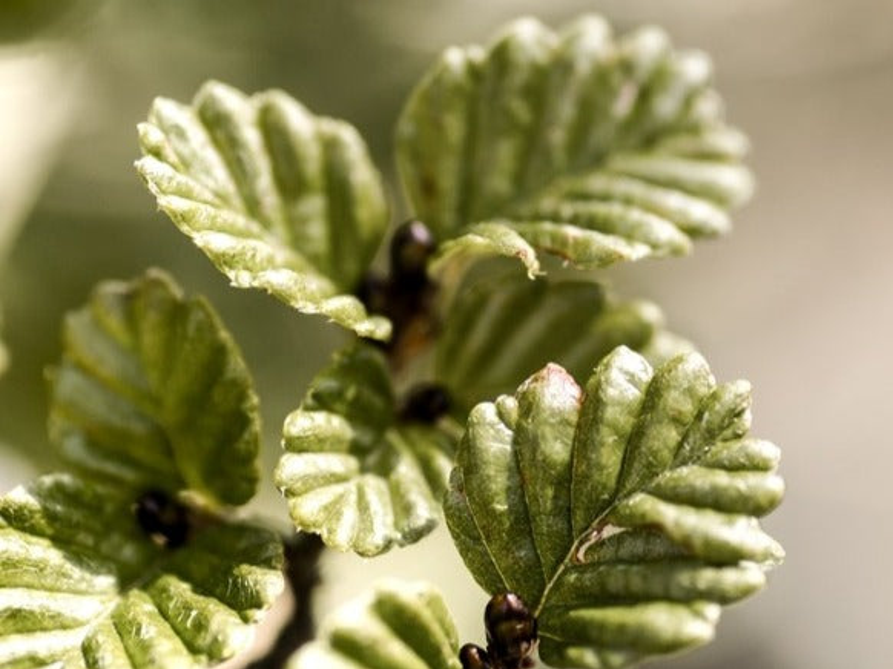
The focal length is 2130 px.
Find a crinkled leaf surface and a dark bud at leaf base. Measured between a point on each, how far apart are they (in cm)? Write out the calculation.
Crinkled leaf surface: pixel (571, 148), depth ≈ 10.4 cm
Dark bud at leaf base: pixel (510, 631), depth ≈ 9.0 cm
Difference across the image ≈ 2.3 cm
Depth difference = 10.4 - 9.0 = 1.4 cm
Straight-line distance = √(difference across the image² + depth difference²) = √(2.3² + 1.4²) = 2.7 cm
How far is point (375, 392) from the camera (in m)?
0.10
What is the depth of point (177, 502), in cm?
9.9
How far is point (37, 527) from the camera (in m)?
0.09
